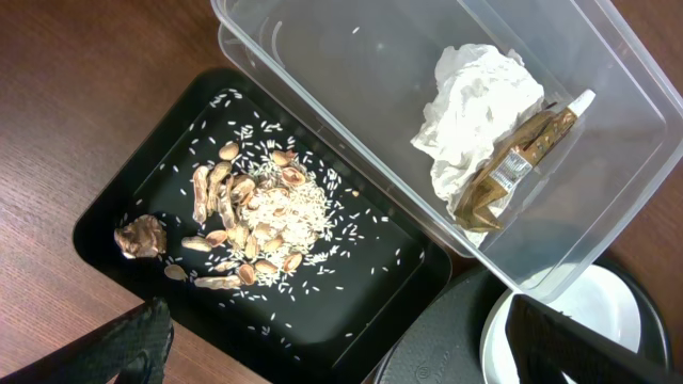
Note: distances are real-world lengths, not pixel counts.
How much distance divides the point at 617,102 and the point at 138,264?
1.402ft

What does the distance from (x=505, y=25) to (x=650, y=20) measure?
17.2cm

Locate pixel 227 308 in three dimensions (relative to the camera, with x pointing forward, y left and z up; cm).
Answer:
(32.4, 10.7, -10.9)

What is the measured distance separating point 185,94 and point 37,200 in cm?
15.9

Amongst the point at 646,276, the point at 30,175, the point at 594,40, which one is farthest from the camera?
the point at 646,276

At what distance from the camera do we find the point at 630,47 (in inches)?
9.62

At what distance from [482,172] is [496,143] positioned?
2.8 centimetres

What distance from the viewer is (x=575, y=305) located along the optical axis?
383mm

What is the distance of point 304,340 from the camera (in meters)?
0.342

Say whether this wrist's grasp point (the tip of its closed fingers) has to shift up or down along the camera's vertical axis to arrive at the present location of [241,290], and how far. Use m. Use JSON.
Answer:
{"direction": "down", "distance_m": 0.058}

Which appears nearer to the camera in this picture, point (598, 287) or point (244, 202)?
point (244, 202)

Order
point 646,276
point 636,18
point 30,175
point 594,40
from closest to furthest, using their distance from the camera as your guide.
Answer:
point 594,40
point 30,175
point 636,18
point 646,276

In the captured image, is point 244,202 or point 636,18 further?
point 636,18

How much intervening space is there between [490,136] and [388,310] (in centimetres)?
19.3

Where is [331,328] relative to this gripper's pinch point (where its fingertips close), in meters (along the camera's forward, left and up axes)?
(0.249, 0.010, -0.101)

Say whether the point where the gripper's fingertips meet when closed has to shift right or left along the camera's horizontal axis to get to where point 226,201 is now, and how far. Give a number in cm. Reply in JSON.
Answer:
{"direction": "left", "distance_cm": 10.0}

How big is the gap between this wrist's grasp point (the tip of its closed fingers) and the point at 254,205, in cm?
22.5

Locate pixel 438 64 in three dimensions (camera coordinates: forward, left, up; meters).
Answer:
(0.309, -0.086, 0.115)

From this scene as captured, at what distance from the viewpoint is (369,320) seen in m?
0.350

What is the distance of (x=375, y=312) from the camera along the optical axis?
0.349m

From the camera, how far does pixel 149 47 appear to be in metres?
0.286

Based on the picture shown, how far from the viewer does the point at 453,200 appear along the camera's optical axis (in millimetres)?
323

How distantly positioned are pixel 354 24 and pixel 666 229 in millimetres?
421

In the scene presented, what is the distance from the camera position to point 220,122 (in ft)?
0.982

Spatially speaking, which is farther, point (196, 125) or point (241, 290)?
point (241, 290)

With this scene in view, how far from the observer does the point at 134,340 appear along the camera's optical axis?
3.09 inches

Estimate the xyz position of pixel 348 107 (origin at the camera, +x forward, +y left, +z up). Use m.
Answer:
(0.316, -0.006, 0.078)
